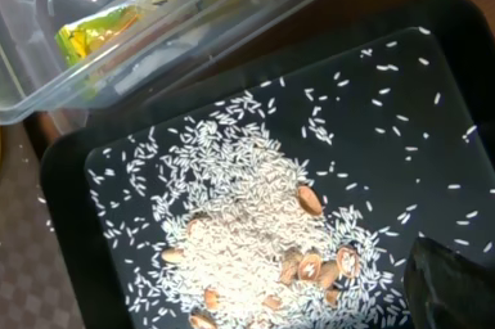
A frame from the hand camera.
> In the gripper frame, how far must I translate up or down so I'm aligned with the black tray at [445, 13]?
Up: 0.031 m.
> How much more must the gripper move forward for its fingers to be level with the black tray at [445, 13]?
0.157 m.
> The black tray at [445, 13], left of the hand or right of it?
Right.
